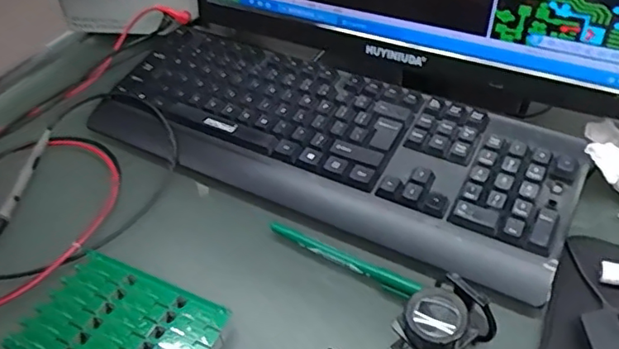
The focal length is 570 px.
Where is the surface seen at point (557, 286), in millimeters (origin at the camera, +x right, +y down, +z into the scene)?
(177, 80, 410)

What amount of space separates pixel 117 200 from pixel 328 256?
0.194 metres

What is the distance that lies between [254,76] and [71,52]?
276mm

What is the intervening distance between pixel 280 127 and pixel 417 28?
0.148 meters

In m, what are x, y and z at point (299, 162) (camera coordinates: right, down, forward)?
(-0.009, -0.011, 0.499)

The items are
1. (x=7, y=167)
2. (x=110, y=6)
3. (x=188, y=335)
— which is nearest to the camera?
(x=188, y=335)

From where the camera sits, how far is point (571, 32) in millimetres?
443

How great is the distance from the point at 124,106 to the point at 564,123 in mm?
435

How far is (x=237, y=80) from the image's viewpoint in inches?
22.61

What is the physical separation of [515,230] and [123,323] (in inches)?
11.31

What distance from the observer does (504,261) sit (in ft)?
1.378

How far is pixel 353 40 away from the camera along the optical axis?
1.769 feet

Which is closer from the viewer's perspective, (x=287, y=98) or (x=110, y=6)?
(x=287, y=98)

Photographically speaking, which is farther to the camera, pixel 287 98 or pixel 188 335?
pixel 287 98

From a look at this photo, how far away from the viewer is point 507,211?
43.5 cm

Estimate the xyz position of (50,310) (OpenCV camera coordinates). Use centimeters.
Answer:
(-18.1, 9.5, 39.9)

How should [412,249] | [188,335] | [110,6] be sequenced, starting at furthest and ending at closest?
1. [110,6]
2. [412,249]
3. [188,335]

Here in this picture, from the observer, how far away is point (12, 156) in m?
0.533

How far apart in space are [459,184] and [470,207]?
0.086 feet

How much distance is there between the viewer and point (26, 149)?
547mm

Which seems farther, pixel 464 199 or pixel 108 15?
pixel 108 15

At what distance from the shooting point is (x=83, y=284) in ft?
1.355

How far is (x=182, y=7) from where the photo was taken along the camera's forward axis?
0.663 meters
